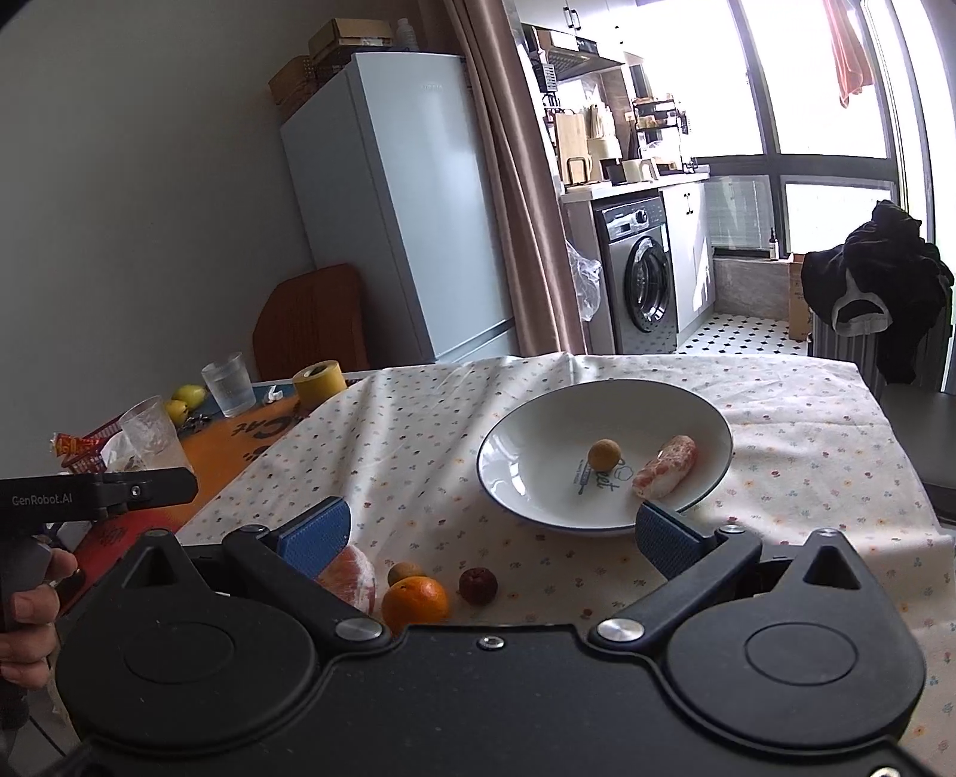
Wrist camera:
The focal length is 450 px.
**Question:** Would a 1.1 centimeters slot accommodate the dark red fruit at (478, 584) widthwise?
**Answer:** no

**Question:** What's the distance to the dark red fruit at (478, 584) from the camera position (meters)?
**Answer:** 0.270

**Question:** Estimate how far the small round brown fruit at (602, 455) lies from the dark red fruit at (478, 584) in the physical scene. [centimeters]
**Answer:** 15.0

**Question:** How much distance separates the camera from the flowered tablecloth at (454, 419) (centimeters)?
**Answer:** 51.5

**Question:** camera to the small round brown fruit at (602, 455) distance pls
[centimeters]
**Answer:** 35.5

